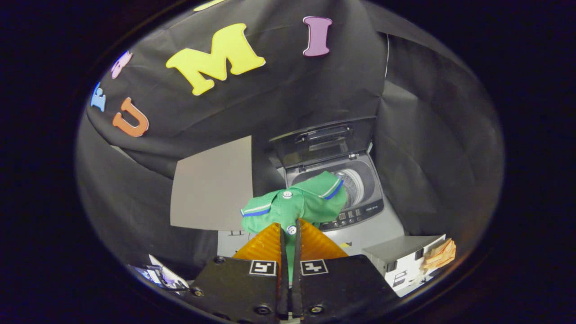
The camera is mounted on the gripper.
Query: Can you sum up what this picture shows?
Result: A gripper with orange fingers holds a small green garment in front of a grey top-loading washing machine, with colourful letters on a black backdrop.
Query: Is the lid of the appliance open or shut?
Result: The lid is open.
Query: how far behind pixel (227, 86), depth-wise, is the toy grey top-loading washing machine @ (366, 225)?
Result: 484 millimetres
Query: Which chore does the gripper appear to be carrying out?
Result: It seems to be loading laundry into or unloading it from a washing machine.
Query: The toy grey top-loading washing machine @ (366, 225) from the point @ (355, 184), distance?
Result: 707 millimetres
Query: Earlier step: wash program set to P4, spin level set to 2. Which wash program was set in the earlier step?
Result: The wash program was set to P4.
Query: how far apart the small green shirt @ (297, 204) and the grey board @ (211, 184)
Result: 343 millimetres
